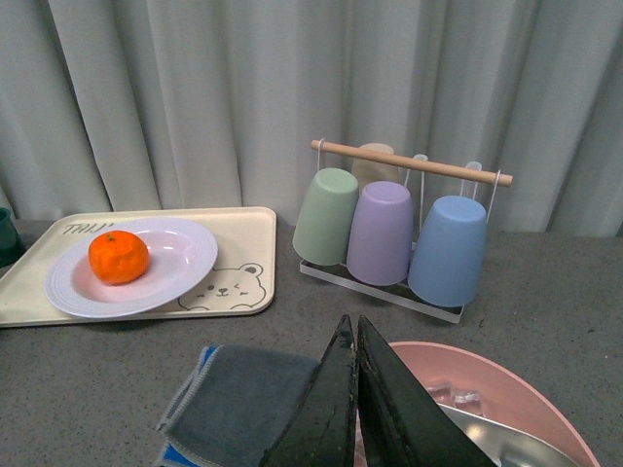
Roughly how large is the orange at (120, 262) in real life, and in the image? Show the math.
Physical size ≈ 7.1 cm
Edge pixels: (110, 232), (127, 282)
Size in the image = sqrt((127 - 110)^2 + (282 - 232)^2) = 53 px
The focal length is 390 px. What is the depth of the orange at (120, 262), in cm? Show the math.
Depth = focal length * physical size / size in the image = 390 * 7.1 / 53 = 52.2 cm
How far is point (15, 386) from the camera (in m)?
0.403
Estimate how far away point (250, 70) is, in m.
0.563
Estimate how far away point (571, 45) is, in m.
0.530
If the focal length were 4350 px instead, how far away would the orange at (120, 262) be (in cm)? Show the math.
Depth = focal length * physical size / size in the image = 4350 * 7.1 / 53 = 582.7 cm
